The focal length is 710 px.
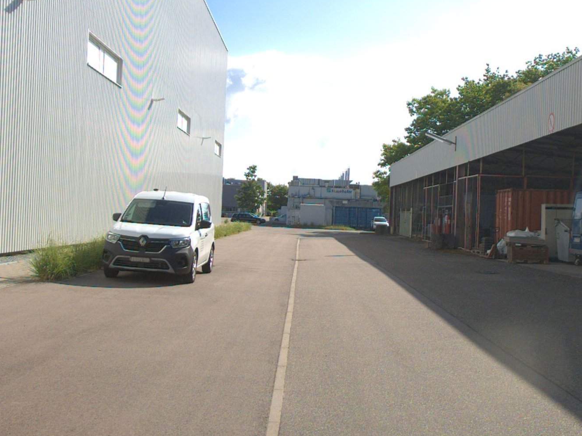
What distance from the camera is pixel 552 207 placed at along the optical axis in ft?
81.2

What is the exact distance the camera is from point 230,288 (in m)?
14.1

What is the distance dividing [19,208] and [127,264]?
208 inches

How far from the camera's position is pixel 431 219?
42.1m

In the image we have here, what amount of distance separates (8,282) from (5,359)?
20.7 ft

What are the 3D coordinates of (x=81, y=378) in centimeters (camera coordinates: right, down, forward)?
(-185, 135, 638)

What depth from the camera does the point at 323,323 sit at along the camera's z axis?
10300mm

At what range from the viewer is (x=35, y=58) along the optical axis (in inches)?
724

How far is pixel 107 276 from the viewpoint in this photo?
14.5 meters

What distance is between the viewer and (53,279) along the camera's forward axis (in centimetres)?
1329

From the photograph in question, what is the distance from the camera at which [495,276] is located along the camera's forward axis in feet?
59.1

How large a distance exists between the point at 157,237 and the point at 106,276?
1.71 meters

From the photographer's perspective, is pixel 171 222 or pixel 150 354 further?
pixel 171 222

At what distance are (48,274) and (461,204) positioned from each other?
24.2 meters

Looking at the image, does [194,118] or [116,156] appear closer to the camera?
[116,156]

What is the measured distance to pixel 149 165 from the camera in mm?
32118

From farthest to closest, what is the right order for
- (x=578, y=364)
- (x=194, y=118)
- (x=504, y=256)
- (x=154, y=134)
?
(x=194, y=118) → (x=154, y=134) → (x=504, y=256) → (x=578, y=364)

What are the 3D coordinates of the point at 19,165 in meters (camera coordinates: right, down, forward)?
(-6.62, -1.22, 17.61)

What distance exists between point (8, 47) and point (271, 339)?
448 inches

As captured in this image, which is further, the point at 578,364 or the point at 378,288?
the point at 378,288

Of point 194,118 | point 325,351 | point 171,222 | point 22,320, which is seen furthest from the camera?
point 194,118

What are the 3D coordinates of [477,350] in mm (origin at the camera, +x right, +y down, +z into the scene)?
(2114, 1436, 7983)

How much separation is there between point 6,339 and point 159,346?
1619 millimetres
